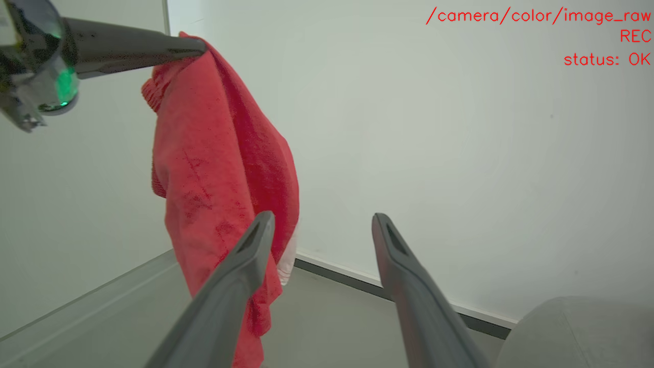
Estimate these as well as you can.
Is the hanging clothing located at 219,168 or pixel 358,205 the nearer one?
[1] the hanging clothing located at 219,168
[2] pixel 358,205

1

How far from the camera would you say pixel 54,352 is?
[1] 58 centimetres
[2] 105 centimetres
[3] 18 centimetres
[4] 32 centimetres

1

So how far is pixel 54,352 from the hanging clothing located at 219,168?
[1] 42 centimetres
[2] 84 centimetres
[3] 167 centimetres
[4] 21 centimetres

2

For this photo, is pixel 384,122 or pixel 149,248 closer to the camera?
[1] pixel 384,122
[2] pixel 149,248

1

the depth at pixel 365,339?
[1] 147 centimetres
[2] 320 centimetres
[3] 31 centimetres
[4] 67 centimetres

4

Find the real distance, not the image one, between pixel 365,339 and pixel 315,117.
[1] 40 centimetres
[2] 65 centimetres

2

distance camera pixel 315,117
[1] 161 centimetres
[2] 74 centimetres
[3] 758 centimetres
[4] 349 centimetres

2

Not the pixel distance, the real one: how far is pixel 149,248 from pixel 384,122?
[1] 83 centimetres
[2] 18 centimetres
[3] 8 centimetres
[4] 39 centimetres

1

